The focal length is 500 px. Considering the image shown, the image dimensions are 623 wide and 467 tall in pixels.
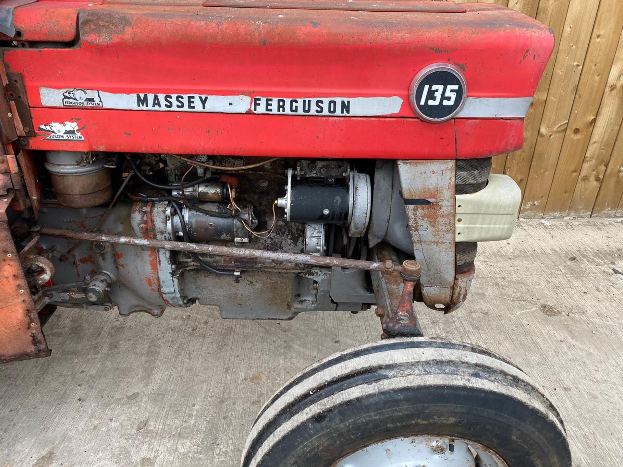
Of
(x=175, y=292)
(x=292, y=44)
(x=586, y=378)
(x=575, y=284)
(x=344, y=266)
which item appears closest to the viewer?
(x=292, y=44)

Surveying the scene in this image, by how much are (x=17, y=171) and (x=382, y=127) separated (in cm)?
114

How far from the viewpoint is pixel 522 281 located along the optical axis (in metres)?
3.09

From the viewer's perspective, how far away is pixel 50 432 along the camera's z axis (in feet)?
6.63

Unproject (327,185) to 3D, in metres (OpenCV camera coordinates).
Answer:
(0.06, -0.17, 1.74)

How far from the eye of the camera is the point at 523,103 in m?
1.54

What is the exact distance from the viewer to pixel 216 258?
1.98 meters

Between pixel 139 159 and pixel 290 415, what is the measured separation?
1075mm

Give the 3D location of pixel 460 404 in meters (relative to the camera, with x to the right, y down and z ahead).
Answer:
(0.41, 0.47, 1.36)

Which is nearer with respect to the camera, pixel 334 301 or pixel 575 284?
pixel 334 301

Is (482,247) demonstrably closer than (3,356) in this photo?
No

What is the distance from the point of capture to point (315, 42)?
1444 mm

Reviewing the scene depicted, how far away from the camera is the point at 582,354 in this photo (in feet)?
8.25

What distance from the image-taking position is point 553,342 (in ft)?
8.50

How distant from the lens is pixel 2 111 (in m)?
1.47

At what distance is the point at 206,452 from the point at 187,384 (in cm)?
38

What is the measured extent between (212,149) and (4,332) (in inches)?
36.6

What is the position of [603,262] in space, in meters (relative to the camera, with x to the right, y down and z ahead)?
(1.96, 0.19, 3.32)

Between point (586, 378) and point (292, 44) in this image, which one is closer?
point (292, 44)

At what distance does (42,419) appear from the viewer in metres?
2.07

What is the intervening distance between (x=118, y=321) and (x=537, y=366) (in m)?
2.15

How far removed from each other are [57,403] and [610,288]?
3092 mm

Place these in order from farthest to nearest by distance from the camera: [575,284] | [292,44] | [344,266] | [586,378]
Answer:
1. [575,284]
2. [586,378]
3. [344,266]
4. [292,44]
